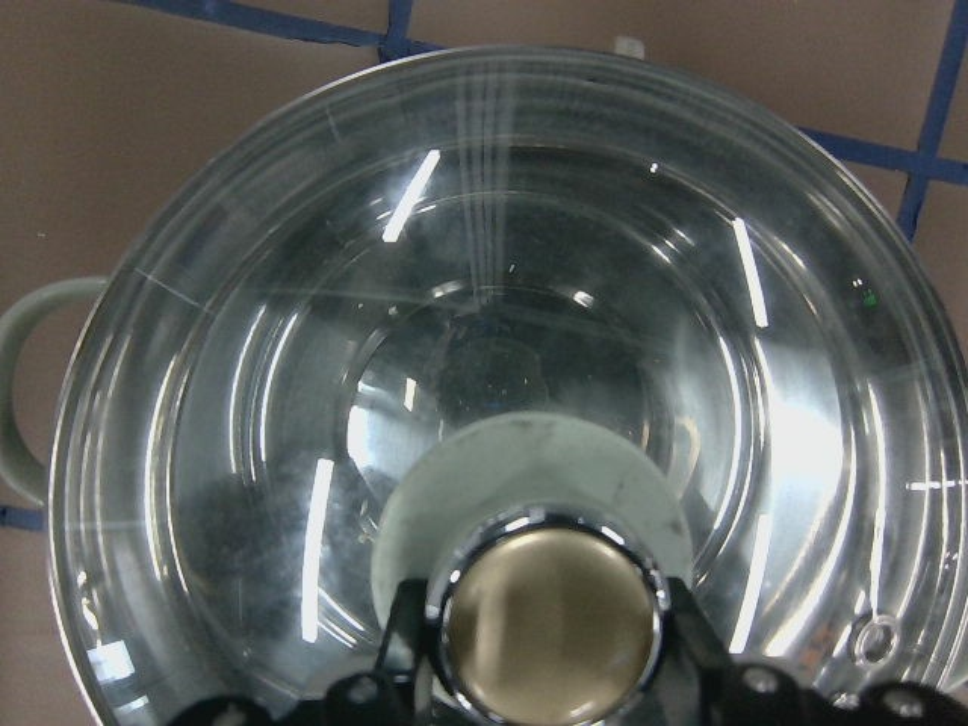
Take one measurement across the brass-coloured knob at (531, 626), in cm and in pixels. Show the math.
Real size ~ 4.2 cm
Endpoints: (445, 626), (661, 626)
Size in pixels = 661 - 445 = 216 px
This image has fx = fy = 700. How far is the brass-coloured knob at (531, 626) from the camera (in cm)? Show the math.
Depth = focal length * real size / size in pixels = 700 * 4.2 / 216 = 13.6 cm
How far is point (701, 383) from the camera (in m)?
0.258
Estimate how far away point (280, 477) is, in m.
0.246
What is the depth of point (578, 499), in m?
0.159
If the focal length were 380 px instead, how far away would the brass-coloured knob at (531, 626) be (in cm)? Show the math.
Depth = focal length * real size / size in pixels = 380 * 4.2 / 216 = 7.4 cm
